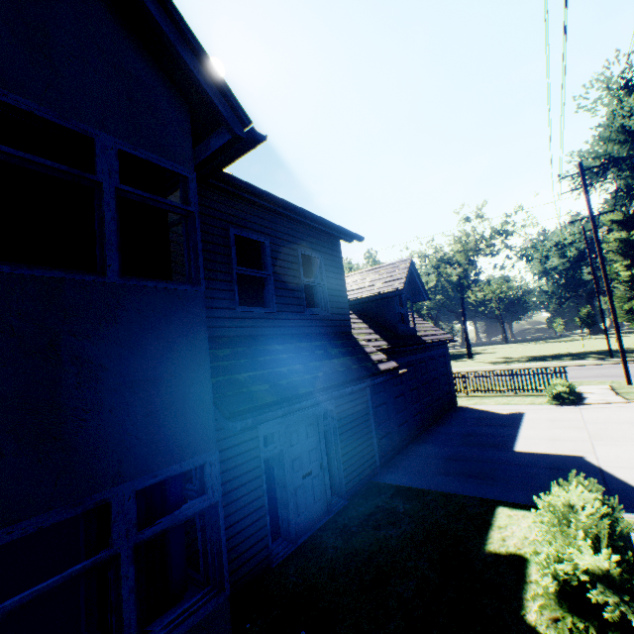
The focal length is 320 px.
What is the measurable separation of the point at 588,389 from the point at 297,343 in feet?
56.3

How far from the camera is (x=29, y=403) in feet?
8.23

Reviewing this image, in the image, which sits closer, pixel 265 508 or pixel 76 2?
pixel 76 2

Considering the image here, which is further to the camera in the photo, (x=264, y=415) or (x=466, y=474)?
(x=466, y=474)

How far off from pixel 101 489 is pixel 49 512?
37 centimetres

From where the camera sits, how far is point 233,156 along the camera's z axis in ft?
15.0

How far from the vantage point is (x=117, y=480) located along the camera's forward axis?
290cm

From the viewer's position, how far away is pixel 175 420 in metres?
3.42

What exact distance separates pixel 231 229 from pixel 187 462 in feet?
13.4

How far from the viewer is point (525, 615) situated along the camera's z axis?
3.97 meters

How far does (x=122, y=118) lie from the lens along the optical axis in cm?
349

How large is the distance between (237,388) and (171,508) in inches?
59.5

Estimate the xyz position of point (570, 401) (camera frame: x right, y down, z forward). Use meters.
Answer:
(11.44, 3.83, 14.33)

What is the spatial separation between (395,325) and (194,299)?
9.69 meters

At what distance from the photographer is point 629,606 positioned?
3.68 meters

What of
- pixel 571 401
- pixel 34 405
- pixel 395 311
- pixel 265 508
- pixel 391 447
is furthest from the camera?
pixel 571 401

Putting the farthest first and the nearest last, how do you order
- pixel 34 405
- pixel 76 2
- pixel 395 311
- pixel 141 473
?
pixel 395 311 > pixel 76 2 > pixel 141 473 > pixel 34 405

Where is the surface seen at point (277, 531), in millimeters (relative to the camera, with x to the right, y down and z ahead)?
(-757, 4149, 6133)

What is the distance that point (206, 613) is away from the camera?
3340mm

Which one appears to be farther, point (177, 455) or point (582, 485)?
point (582, 485)

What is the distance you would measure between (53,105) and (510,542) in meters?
8.52

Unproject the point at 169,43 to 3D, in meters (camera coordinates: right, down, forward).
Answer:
(-1.66, -3.09, 3.57)

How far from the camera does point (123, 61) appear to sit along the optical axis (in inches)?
142
